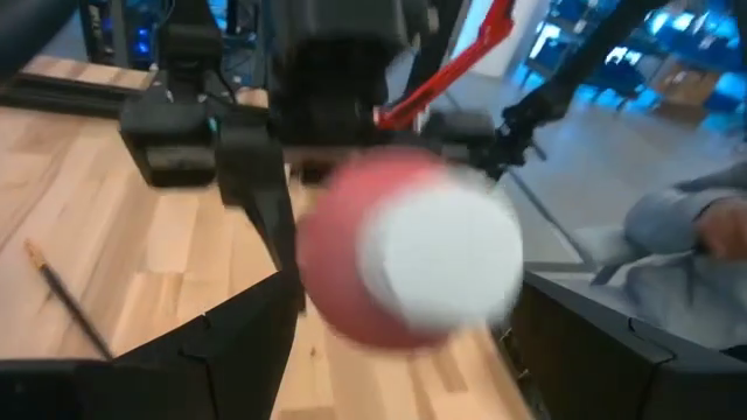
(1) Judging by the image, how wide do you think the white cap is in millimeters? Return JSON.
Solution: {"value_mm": 32}
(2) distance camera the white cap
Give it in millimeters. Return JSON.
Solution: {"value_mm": 67}
